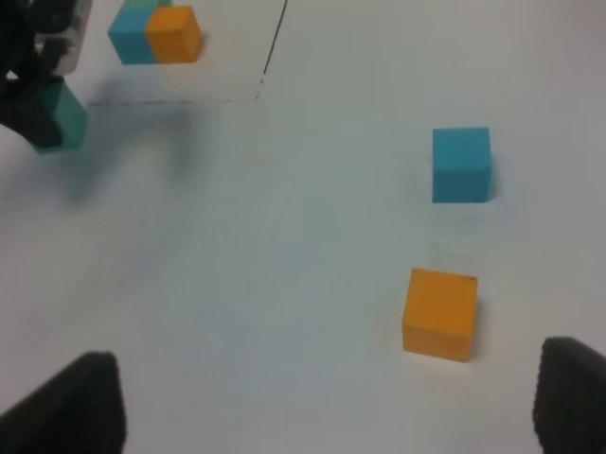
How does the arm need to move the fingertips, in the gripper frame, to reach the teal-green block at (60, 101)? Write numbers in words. eighteen centimetres left, zero centimetres up, thirty-three centimetres forward
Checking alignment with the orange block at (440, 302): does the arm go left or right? right
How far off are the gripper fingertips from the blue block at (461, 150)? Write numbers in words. thirty-three centimetres
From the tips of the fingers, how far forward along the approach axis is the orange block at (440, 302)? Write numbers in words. twenty-one centimetres
